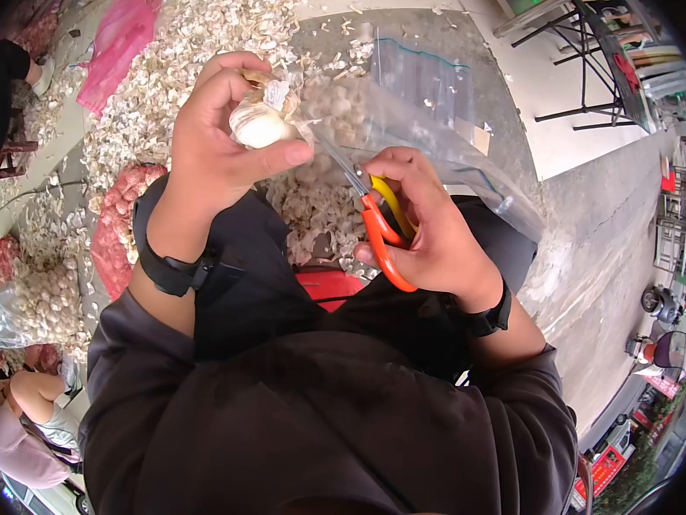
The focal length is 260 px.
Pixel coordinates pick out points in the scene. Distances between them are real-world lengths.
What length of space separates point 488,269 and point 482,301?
0.103 feet

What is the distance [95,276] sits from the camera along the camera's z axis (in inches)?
25.27

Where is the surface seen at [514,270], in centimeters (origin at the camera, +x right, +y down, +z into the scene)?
(23.2, 1.7, 30.1)

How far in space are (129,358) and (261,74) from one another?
0.265 meters

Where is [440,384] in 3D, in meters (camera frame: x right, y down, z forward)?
(0.091, 0.117, 0.213)

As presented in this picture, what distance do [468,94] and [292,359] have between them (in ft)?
3.111

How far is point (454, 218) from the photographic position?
197 millimetres

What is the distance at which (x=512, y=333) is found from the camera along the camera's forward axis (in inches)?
9.85

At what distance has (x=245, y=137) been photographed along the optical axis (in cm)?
14.2

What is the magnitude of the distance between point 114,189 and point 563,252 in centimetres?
181.8

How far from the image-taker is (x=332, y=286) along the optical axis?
0.712 m

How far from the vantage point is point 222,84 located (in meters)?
0.129

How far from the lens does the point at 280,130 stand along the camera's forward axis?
0.475 ft

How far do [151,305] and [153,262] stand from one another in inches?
1.79

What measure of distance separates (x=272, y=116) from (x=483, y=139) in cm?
87.7

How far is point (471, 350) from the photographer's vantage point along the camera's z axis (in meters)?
0.295

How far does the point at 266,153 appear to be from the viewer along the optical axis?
0.481ft

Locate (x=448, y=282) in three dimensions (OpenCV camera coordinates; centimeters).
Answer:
(9.0, 2.2, 21.3)
